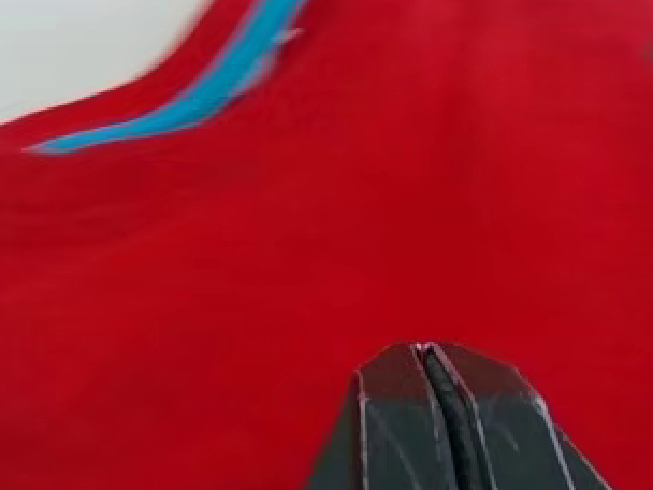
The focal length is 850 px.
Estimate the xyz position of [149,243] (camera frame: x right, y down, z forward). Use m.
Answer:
(-0.031, 0.000, 0.150)

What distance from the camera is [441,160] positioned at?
157mm

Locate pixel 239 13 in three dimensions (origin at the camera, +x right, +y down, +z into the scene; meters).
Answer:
(-0.021, -0.057, 0.214)

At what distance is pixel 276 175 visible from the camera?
161 mm

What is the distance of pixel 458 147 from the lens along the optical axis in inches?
6.22

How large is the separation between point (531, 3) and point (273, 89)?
0.218ft

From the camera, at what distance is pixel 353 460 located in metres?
0.07

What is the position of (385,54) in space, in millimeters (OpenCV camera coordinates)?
(13, -42, 190)

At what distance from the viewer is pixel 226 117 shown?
0.18 m

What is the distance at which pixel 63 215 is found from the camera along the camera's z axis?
0.522ft

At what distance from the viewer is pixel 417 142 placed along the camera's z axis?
0.16 metres

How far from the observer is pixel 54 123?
0.601 feet

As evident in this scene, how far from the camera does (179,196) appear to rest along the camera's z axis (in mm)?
159

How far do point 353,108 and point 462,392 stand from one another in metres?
0.11

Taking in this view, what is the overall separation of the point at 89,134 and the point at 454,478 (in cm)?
13.4

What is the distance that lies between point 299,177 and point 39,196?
1.95 inches
